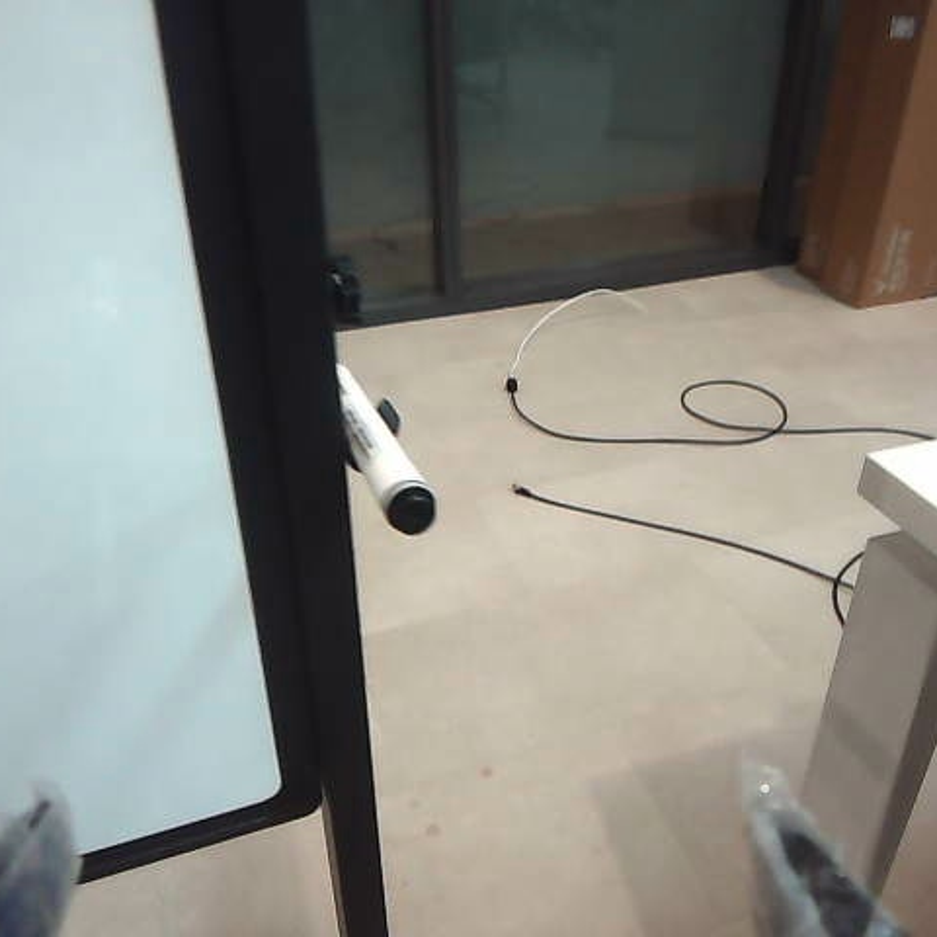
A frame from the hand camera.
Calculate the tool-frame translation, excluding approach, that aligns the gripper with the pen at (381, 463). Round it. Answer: 3 centimetres left and 6 centimetres down.
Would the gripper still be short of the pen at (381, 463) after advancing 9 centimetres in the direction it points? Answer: Yes.
